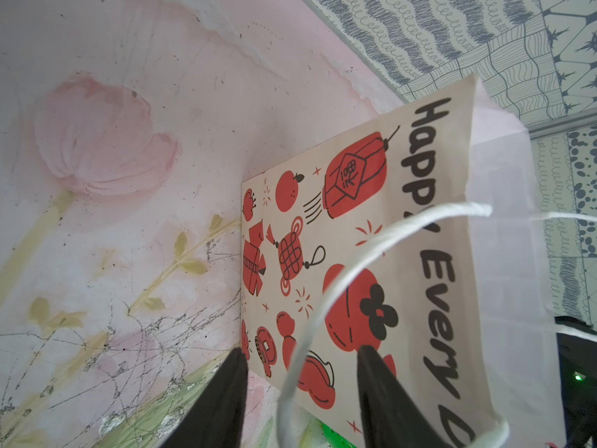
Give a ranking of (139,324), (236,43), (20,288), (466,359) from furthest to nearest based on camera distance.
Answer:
(236,43), (139,324), (20,288), (466,359)

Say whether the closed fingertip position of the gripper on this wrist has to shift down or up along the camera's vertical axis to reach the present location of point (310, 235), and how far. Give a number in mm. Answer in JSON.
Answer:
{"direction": "up", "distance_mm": 40}

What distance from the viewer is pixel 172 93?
281mm

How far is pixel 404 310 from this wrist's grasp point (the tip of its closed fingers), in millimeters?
70

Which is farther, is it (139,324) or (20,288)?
(139,324)

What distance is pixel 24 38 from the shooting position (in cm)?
21.0

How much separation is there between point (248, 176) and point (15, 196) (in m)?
0.209

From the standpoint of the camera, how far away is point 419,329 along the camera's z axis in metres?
0.129

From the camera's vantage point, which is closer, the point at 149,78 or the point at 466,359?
the point at 466,359

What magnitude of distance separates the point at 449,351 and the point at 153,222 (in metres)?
0.269

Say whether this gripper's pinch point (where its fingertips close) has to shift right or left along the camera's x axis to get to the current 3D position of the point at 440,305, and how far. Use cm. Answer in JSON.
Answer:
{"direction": "right", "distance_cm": 6.5}

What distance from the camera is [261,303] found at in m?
0.256

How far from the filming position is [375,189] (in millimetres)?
150

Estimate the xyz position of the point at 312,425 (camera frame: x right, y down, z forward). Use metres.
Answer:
(0.021, 0.272, 0.370)

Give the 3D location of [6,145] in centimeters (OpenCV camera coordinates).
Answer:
(-23.0, -5.8, 20.0)

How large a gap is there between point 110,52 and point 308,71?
279mm

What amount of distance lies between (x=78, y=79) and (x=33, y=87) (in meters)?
0.033

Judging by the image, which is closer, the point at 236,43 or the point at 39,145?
the point at 39,145

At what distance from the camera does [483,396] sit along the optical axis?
10.4 cm

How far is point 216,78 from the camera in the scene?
316 millimetres

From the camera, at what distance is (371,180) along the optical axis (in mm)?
153

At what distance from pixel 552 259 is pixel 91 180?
3.151 ft

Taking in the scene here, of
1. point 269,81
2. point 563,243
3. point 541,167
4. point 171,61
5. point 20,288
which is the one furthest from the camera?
point 541,167

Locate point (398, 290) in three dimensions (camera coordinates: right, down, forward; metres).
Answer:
(0.055, 0.034, 0.139)

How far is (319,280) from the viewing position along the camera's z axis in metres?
0.186

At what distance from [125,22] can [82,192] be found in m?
0.171

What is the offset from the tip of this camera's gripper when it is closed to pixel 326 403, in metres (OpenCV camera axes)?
(0.019, 0.077, 0.094)
